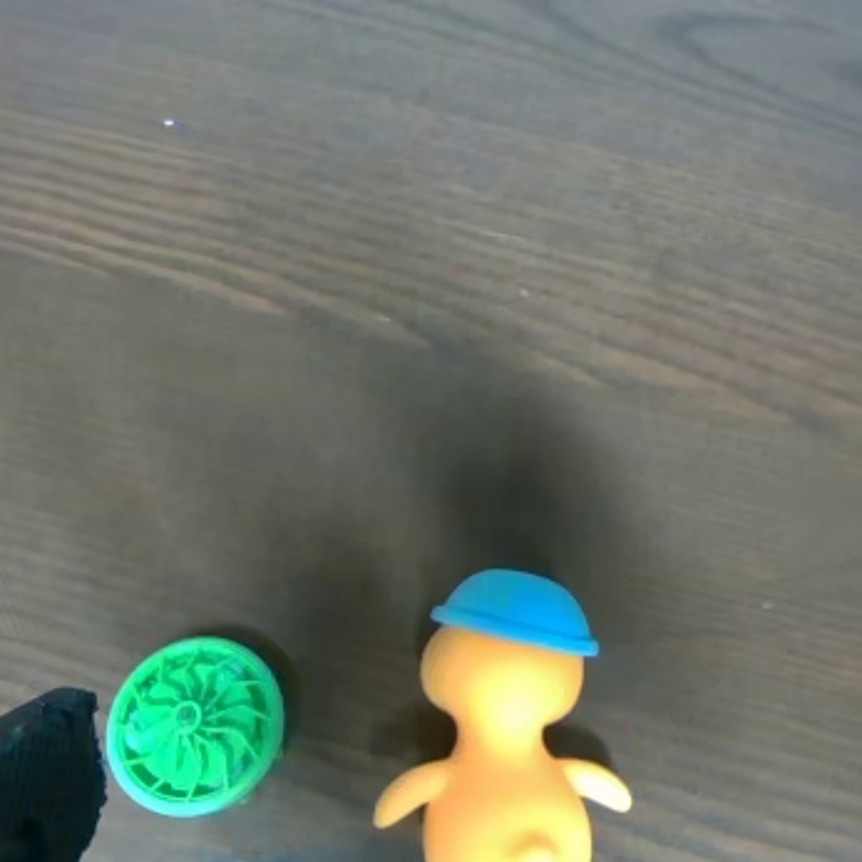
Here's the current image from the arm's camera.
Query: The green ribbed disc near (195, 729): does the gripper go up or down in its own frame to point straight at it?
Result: down
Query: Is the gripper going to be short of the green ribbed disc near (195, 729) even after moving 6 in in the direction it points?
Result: No
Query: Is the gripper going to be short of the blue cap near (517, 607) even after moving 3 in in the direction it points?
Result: Yes
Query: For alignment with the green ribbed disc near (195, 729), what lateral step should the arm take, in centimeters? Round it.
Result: left: 8
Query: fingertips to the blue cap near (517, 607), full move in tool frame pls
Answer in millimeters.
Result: right: 14, down: 81 and forward: 132
